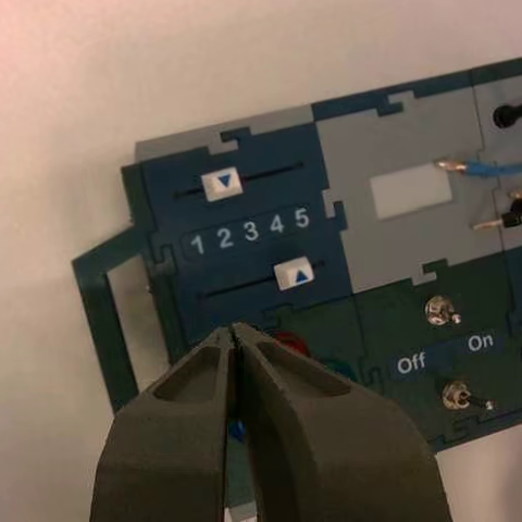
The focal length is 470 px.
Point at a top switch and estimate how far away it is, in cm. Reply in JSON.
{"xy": [223, 187], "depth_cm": 23.9}
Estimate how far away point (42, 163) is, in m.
0.32
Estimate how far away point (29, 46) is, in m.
0.32
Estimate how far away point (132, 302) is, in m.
0.30
